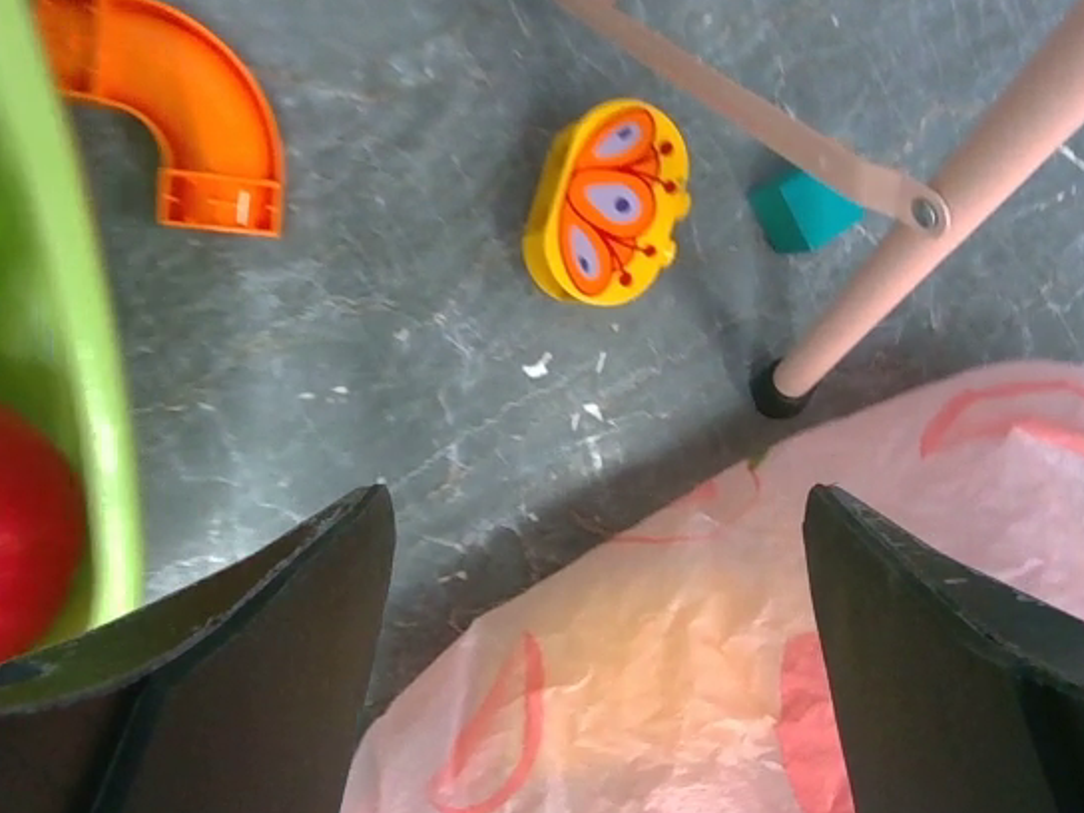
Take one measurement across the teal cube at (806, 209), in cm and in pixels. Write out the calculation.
Real size ~ 3.0 cm
Endpoints: (785, 169), (826, 246)
Apparent size = sqrt((826 - 785)**2 + (246 - 169)**2) = 87 px
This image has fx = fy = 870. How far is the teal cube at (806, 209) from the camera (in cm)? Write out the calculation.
Depth = focal length * real size / apparent size = 870 * 3.0 / 87 = 30.0 cm
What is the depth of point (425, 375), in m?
0.285
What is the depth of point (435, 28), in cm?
27.3
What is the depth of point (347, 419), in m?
0.279
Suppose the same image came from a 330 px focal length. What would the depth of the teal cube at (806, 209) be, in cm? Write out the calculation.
Depth = focal length * real size / apparent size = 330 * 3.0 / 87 = 11.4 cm
